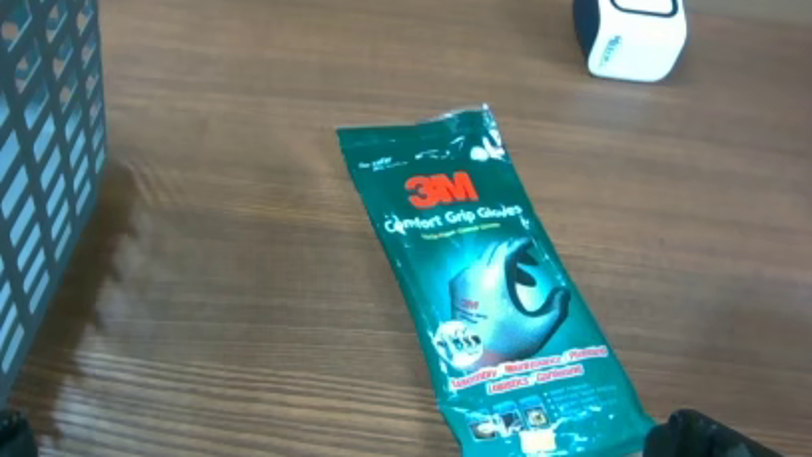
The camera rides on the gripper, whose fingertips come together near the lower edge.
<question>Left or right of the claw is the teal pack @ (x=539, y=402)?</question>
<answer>right</answer>
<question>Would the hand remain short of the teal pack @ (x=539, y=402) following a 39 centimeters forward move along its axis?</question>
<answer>nope</answer>
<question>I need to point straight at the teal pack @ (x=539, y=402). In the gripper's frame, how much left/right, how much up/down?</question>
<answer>right 11.3 centimeters / down 20.3 centimeters</answer>
